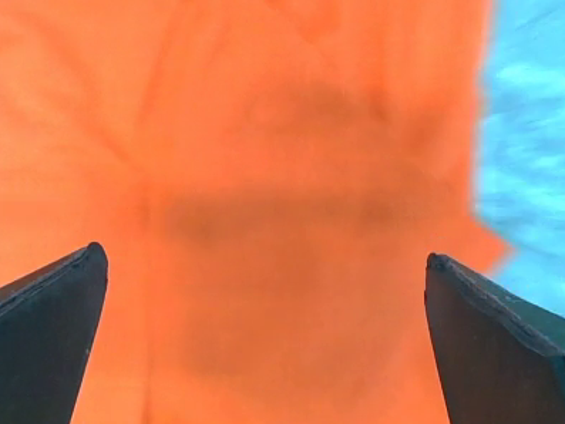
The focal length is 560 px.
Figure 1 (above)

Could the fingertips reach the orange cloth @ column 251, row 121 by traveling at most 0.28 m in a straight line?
Yes
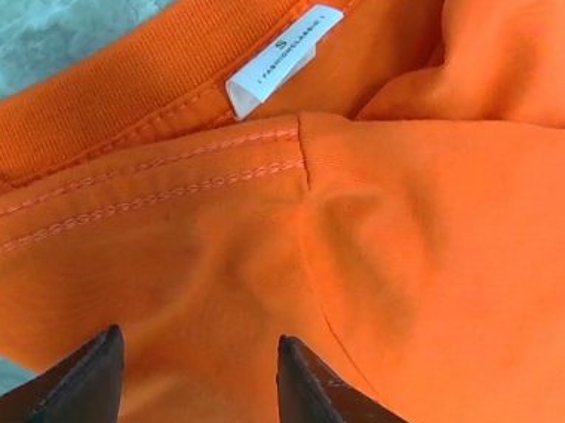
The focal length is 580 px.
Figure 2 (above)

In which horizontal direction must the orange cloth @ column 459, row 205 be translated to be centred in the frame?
left
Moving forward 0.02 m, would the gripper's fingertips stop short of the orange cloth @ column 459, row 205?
Yes
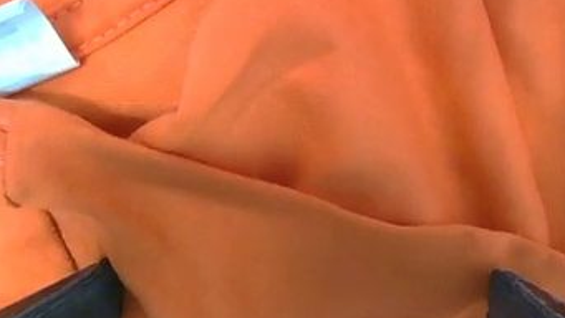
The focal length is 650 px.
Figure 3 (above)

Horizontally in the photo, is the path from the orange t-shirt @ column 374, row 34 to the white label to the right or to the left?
left
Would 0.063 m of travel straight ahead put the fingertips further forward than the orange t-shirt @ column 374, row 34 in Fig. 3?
Yes
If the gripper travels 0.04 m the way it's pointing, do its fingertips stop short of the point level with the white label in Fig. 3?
No
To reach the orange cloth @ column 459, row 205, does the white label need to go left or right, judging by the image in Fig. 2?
right
